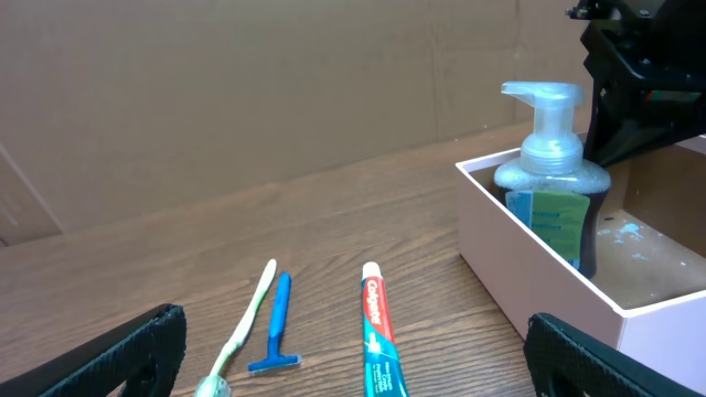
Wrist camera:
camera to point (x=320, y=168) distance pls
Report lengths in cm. Approximately 61.8 cm
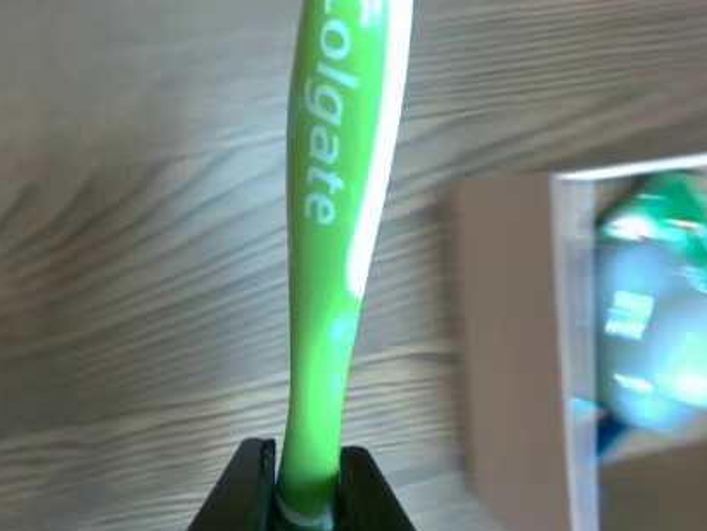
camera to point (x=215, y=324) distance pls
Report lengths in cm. Approximately 28.6 cm
